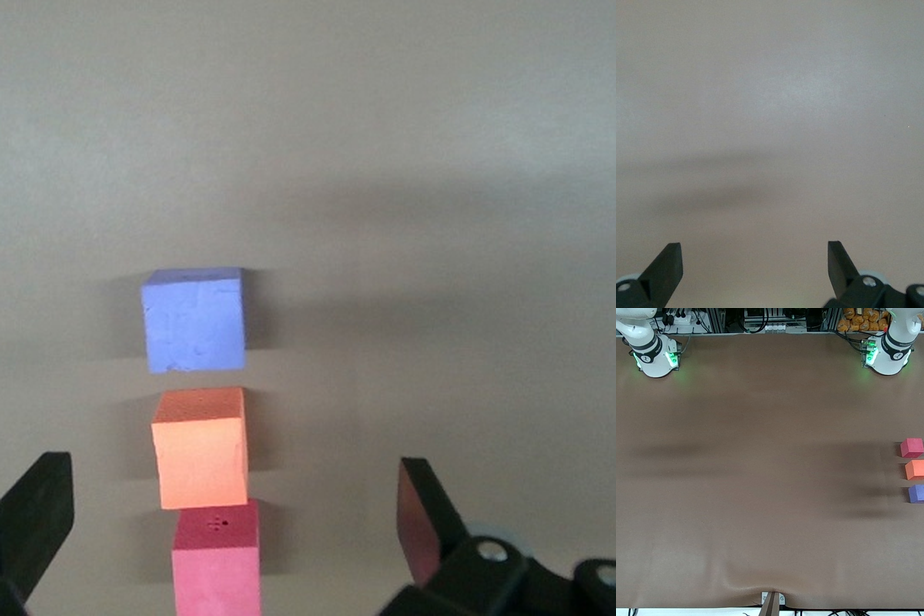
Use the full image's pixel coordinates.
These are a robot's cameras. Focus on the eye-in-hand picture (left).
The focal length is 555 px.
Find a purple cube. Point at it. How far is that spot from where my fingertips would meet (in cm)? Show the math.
Where the fingertips would meet: pixel (236, 488), depth ≈ 16.4 cm
Purple cube: pixel (191, 321), depth ≈ 35.5 cm
Ahead = object depth - fingertip depth = 35.5 - 16.4 = 19.1 cm
Right of the fingertips ≈ -4.0 cm
Down from the fingertips ≈ -3.6 cm
Distance = √(ahead² + right² + down²) = √(19.1² + (-4.0)² + (-3.6)²) = 19.8 cm
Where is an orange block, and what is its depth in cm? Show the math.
Position in the image: (200, 446)
Edges: (196, 390), (204, 507)
Span in pixels = √((204 - 196)² + (507 - 390)²) = 117 px
Actual span ≈ 8.1 cm
Depth = focal length · actual span / span in pixels = 555 · 8.1 / 117 = 38.4 cm
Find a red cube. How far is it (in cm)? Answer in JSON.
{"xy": [216, 560], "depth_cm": 38.4}
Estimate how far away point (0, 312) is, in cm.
40.6
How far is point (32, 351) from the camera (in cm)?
41.2
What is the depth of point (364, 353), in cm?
42.1
